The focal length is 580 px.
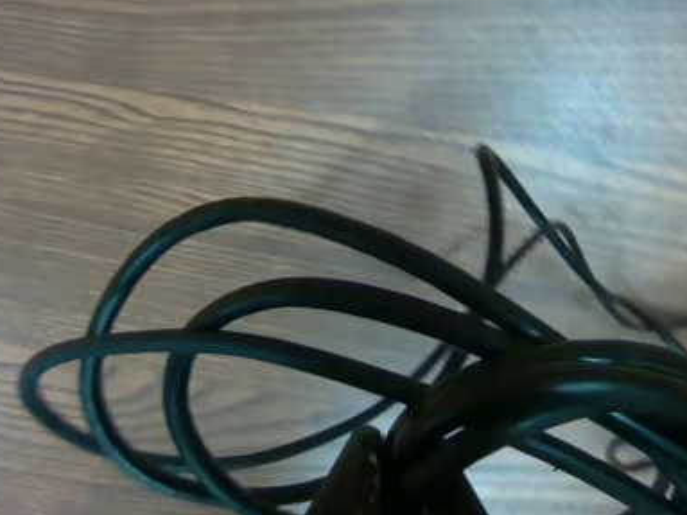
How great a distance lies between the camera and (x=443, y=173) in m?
0.310

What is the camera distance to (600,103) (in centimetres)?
28.8

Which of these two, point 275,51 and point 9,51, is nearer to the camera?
point 275,51

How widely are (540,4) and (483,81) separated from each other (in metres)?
0.048

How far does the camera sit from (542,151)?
29.8 centimetres

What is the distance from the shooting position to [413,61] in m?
0.305

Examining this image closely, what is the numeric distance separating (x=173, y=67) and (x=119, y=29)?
37 millimetres

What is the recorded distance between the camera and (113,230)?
35.4 centimetres

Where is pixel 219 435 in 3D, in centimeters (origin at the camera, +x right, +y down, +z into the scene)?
(-7.3, 10.6, 36.0)

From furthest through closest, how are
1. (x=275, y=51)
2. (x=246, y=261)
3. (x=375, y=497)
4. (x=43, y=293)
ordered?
(x=43, y=293)
(x=246, y=261)
(x=275, y=51)
(x=375, y=497)

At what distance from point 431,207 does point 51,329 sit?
0.791ft

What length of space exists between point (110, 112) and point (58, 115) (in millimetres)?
32

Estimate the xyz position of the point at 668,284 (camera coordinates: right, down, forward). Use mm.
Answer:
(173, 14, 294)

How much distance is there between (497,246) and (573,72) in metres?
0.098

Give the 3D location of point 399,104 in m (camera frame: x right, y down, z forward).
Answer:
(0.030, -0.081, 0.309)

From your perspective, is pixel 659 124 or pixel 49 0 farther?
pixel 49 0

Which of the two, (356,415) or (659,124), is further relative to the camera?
(356,415)

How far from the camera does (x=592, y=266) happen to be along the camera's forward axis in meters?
0.301

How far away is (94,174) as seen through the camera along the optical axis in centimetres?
35.1

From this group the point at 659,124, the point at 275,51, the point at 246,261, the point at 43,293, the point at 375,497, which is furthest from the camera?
the point at 43,293

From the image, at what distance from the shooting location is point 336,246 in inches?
12.83

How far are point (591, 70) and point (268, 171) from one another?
0.180 meters

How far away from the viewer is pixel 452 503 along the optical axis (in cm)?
6.7
